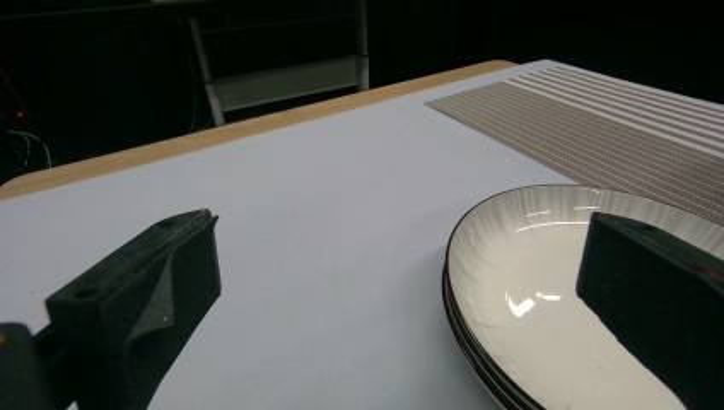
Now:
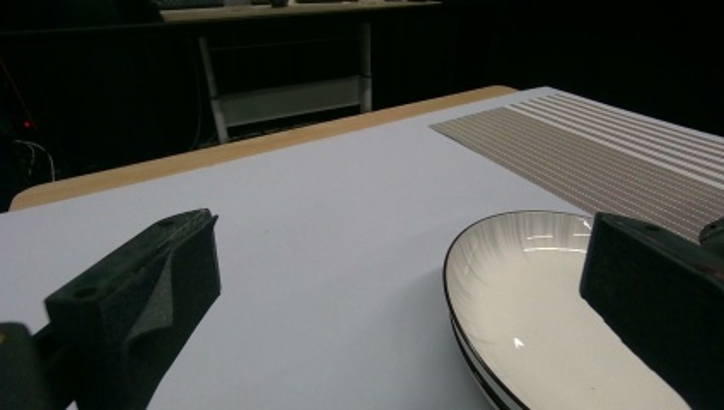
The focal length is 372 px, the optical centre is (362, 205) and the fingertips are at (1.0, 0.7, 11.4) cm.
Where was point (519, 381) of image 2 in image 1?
[523, 365]
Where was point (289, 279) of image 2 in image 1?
[285, 265]
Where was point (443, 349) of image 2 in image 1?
[439, 335]
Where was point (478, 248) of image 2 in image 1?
[482, 229]
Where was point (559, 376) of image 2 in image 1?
[565, 358]
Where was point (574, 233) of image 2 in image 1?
[582, 205]
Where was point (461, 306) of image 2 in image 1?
[464, 291]
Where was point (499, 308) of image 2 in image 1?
[504, 289]
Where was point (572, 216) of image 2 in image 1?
[580, 187]
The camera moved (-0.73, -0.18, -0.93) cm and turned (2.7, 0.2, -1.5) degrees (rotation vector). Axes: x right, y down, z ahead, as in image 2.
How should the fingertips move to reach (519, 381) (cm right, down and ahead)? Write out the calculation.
In image 1: (523, 365)
Lens distortion: small
With the camera's turn undone = (523, 365) rotated by (-2.7, -0.2, 1.5) degrees = (520, 390)
Shift in y = 390 - 381 = 9 px, too small to triangulate
Estimated depth ≈ 20.0 cm
Right of the camera = (x - centre x) × depth / focal length = (519 - 362) × 20.0 / 372 = 8.4 cm
Down from the camera = (y - centre y) × depth / focal length = (381 - 205) × 20.0 / 372 = 9.5 cm
From the fingertips = (right, down, depth) - fingertips = (8.4, 9.5, 20.0) - (1.0, 0.7, 11.4) = (7.4, 8.8, 8.6) cm
If I closed now, would that point be between the fingertips? no
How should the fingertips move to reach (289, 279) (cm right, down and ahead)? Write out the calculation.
In image 1: (285, 265)
Lens distortion: small
With the camera's turn undone = (285, 265) rotated by (-2.7, -0.2, 1.5) degrees = (281, 281)
Shift in x = 281 - 289 = -8 px, too small to triangulate
Estimated depth ≈ 28.0 cm
Right of the camera = (x - centre x) × depth / focal length = (289 - 362) × 28.0 / 372 = -5.5 cm
Down from the camera = (y - centre y) × depth / focal length = (279 - 205) × 28.0 / 372 = 5.6 cm
From the fingertips = (right, down, depth) - fingertips = (-5.5, 5.6, 28.0) - (1.0, 0.7, 11.4) = (-6.5, 4.9, 16.6) cm
If I closed now, would that point be between the fingertips? no
